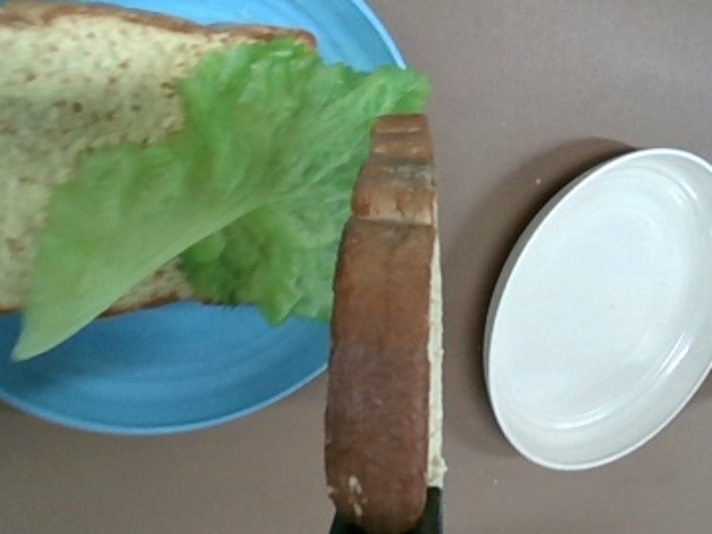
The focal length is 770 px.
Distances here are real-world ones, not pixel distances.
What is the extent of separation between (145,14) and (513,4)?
179 millimetres

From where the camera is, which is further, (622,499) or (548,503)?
(622,499)

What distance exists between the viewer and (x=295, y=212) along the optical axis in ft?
0.86

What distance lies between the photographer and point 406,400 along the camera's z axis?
0.12 m

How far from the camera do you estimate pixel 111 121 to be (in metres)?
0.26

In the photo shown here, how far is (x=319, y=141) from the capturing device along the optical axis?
0.25 metres

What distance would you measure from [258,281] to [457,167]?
14.1cm

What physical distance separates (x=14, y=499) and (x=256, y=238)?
0.535ft

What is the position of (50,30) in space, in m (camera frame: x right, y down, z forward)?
(-0.094, -0.073, 0.244)

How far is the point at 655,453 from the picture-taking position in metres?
0.54

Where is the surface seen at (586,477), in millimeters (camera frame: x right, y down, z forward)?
(156, 142, 508)

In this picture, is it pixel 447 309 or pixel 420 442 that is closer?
pixel 420 442

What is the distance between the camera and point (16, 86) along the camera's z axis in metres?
0.24

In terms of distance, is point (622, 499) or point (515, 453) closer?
point (515, 453)

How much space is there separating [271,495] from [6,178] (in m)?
0.21

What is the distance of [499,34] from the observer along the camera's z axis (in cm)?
36.0

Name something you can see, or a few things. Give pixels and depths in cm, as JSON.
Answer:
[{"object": "held slice", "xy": [384, 333], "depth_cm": 11.5}, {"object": "plate", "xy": [155, 392], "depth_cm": 32.9}]

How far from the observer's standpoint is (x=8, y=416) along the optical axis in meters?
0.32
